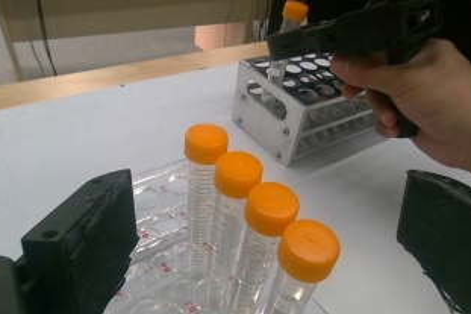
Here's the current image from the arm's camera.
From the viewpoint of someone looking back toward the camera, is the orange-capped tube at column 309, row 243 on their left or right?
Left.
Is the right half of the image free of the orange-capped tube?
No.
